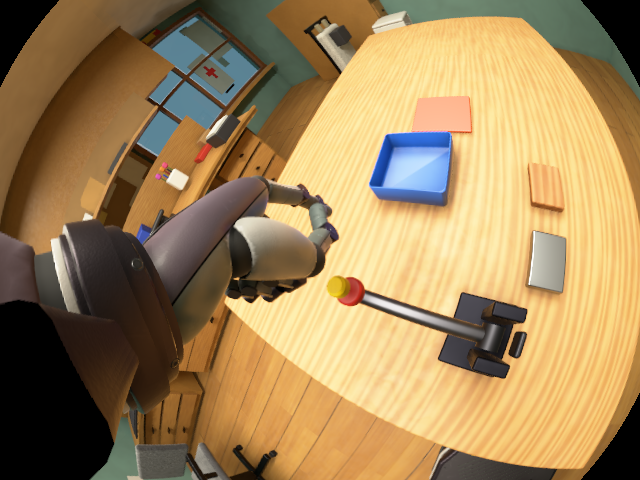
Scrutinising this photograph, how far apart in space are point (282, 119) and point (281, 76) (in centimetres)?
142.6

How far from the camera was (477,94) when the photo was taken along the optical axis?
358mm

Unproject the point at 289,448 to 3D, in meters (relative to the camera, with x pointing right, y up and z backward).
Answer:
(-0.211, -1.443, -0.964)

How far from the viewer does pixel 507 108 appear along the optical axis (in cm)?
29.8

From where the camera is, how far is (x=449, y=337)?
250mm

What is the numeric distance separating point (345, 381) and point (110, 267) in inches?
15.31

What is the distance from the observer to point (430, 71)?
0.48 metres

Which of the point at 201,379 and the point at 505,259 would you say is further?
the point at 201,379

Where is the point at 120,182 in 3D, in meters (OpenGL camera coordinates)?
(-2.609, 0.752, -1.852)

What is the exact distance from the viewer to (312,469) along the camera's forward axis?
81.1 cm

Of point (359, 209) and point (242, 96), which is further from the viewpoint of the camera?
point (242, 96)

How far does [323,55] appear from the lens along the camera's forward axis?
7.309 ft

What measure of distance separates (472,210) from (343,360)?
0.35 m

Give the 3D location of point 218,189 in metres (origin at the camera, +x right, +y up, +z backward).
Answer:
(-0.049, 0.024, -0.094)

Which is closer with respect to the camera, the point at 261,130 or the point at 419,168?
the point at 419,168

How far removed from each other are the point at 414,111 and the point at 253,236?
1.911 feet

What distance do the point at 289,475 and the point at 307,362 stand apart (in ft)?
5.04

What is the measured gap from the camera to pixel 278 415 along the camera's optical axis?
1.13m

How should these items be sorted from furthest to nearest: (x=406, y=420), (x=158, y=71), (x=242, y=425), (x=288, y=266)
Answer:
(x=158, y=71), (x=242, y=425), (x=406, y=420), (x=288, y=266)

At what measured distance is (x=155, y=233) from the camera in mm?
66

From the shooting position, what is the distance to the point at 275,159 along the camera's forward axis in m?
1.84

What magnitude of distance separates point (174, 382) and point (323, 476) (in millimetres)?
1652

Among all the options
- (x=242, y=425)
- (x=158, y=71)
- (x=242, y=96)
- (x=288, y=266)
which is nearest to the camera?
(x=288, y=266)
